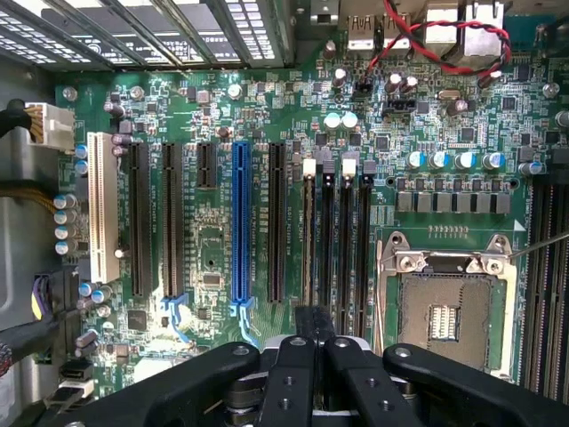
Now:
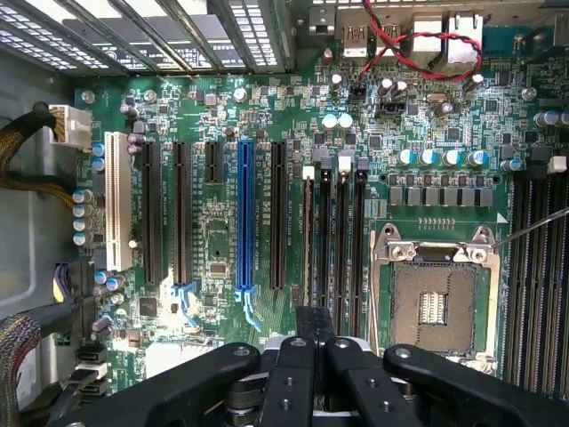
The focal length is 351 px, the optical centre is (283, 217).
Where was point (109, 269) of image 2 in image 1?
[94, 280]
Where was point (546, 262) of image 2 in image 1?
[566, 274]
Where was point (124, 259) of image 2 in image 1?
[109, 269]
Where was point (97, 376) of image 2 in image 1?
[82, 395]
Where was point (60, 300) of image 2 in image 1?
[39, 317]
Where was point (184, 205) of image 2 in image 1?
[175, 211]
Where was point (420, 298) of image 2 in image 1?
[430, 312]
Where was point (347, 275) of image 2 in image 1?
[351, 287]
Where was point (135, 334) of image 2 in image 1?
[123, 349]
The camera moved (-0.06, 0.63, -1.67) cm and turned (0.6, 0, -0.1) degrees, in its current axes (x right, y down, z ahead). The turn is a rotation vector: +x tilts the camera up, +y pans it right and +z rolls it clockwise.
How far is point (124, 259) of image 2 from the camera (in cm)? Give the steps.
Same point in image 1: (109, 269)
Lens distortion: small
Without the rotation = (109, 269) rotated by (-0.6, 0, 0.1) degrees = (109, 272)
Shift in x = 109 - 124 = -15 px
Pixels from centre = 109 - 283 = -174 px
Depth = (focal length * move right - pixels from centre * move ahead) / shift = (351 * (-0.06) - (-174) * (-1.67)) / (-15) = (-21.06 - 290.58) / (-15) = -311.64 / (-15) = 20.8 cm
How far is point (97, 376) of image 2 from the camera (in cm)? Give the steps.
Same point in image 1: (82, 395)
Lens distortion: small
Without the rotation = (82, 395) rotated by (-0.6, 0, 0.1) degrees = (81, 399)
Shift in y = 399 - 376 = 23 px
Pixels from centre = 399 - 217 = 182 px
Depth = (focal length * move down - pixels from centre * move ahead) / shift = (351 * 0.63 - 182 * (-1.67)) / 23 = (221.13 - (-303.94)) / 23 = 525.07 / 23 = 22.8 cm
